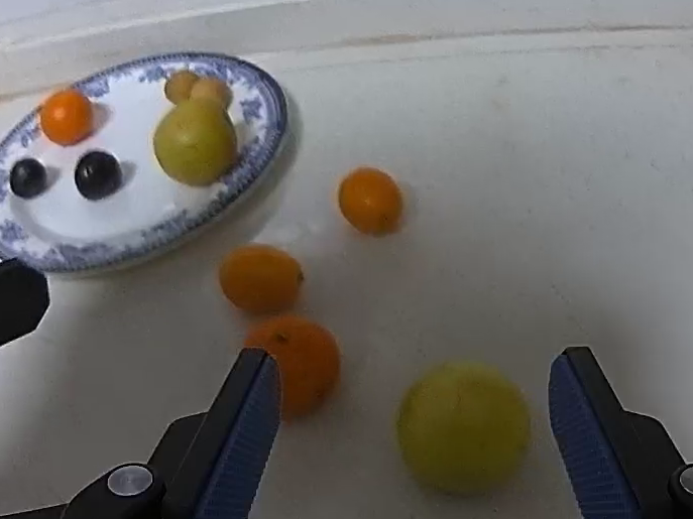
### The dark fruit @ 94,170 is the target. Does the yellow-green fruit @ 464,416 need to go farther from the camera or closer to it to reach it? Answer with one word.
farther

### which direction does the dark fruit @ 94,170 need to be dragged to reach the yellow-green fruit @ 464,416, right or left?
right

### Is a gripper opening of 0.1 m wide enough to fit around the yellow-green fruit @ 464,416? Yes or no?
yes

